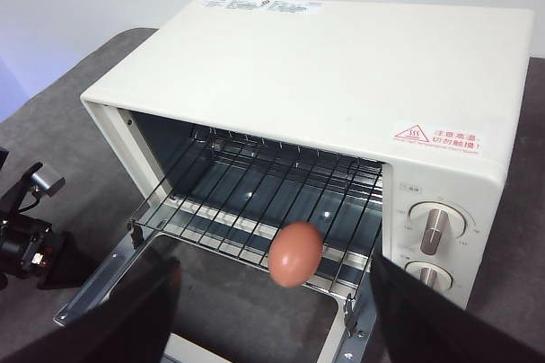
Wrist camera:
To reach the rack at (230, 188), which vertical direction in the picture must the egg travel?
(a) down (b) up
b
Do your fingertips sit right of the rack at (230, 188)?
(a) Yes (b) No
a
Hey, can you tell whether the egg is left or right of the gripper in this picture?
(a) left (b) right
b
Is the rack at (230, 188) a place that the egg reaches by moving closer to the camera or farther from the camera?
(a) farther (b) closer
a
